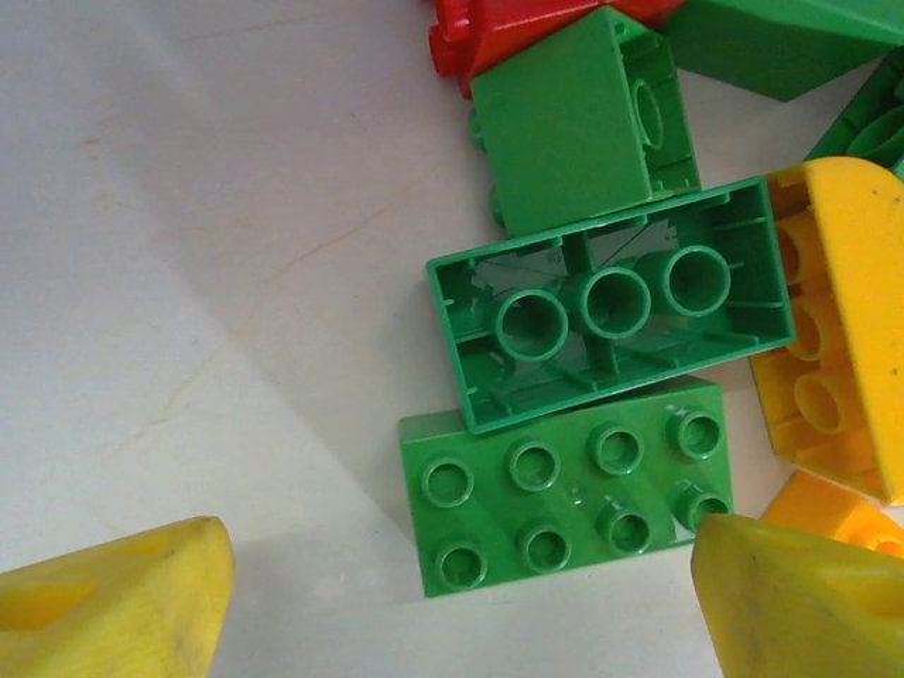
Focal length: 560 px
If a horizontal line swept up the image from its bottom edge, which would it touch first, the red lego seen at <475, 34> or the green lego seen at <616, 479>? the green lego
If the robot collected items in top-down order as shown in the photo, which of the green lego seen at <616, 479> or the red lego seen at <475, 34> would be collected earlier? the red lego
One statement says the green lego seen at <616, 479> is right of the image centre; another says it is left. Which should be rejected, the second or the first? the second
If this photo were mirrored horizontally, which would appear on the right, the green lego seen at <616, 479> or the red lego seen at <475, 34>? the red lego
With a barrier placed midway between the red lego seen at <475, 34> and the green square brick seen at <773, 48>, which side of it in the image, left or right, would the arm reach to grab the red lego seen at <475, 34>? left
